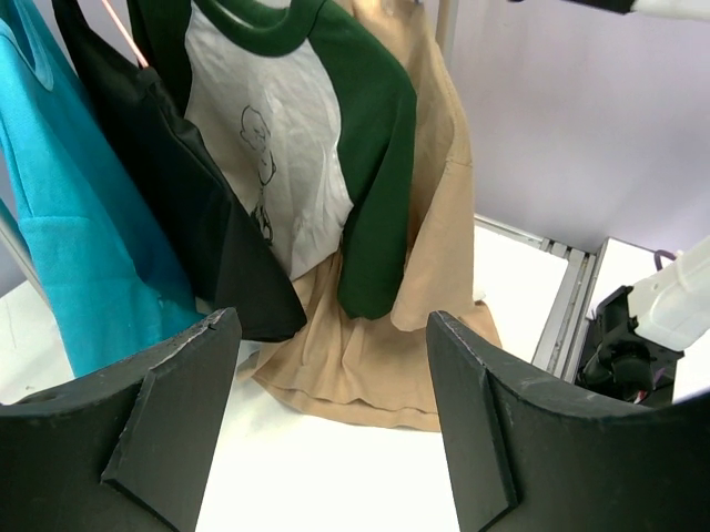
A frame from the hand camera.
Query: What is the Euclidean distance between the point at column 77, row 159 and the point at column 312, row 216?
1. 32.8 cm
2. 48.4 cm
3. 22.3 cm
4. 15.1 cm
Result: 3. 22.3 cm
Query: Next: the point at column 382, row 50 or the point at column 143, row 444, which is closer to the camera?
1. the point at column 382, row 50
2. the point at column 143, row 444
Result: 2. the point at column 143, row 444
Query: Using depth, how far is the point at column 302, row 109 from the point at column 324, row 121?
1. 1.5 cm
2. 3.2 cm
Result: 2. 3.2 cm
